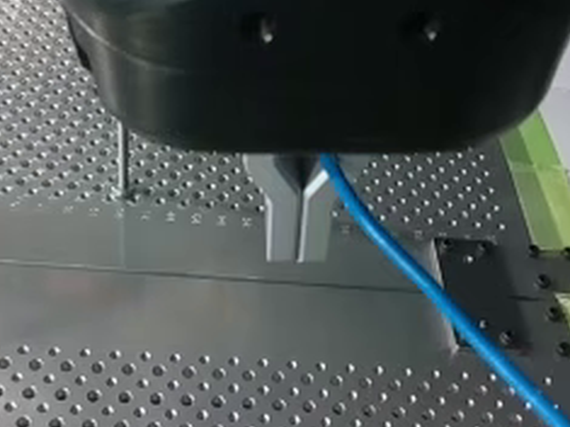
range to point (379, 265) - 57.2 cm.
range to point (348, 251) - 57.7 cm.
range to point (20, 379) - 46.5 cm.
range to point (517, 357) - 53.8 cm.
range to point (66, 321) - 49.8 cm.
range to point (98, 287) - 51.9 cm.
